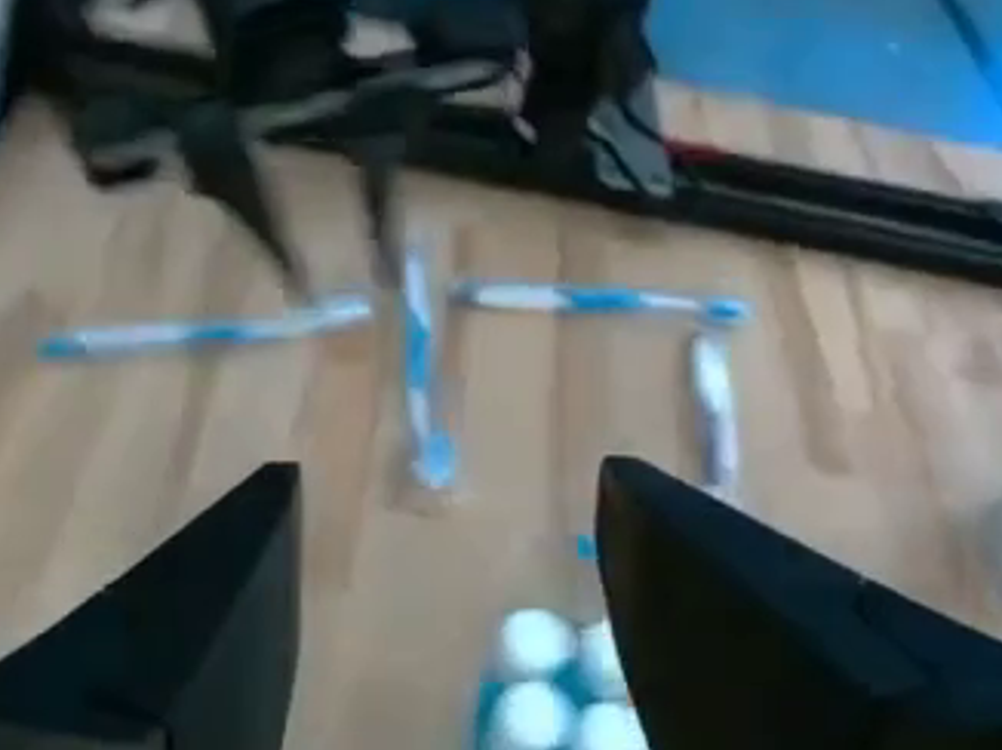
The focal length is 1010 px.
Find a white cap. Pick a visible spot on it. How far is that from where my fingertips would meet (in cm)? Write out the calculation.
Where the fingertips would meet: pixel (473, 511), depth ~ 10.9 cm
White cap: pixel (527, 733), depth ~ 32.1 cm
Ahead = object depth - fingertip depth = 32.1 - 10.9 = 21.2 cm
Right of the fingertips ~ 3.8 cm
Down from the fingertips ~ 10.7 cm
Straight-line distance = sqrt(ahead**2 + right**2 + down**2) = sqrt(21.2**2 + 3.8**2 + 10.7**2) = 24.0 cm
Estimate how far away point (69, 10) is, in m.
0.749
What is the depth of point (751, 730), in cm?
7.4
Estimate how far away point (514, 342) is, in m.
0.583
